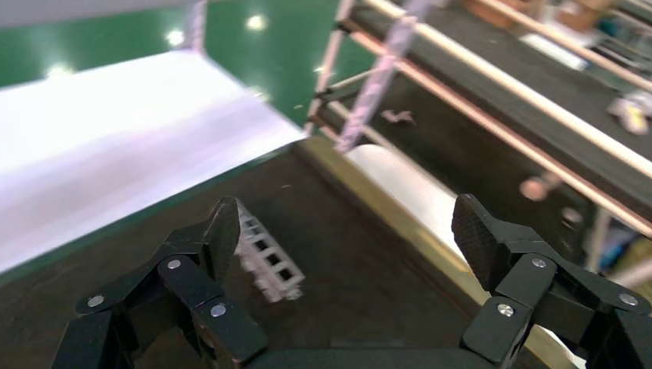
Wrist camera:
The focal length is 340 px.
### Tell me the distance from the viewpoint to the spot at pixel column 352, row 262.
437 millimetres

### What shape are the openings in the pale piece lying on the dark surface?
Roughly square or rectangular.

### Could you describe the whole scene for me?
Two black gripper fingers reach in from the bottom of a slightly blurry view, over a dark surface with a pale slotted piece on it. A bright white panel lies to the left, with a shiny green floor behind it. On the right, pale rails run past dark surfaces with assorted items on them.

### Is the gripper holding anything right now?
No, it doesn't appear to be holding anything.

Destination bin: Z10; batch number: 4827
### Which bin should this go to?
Bin Z10.

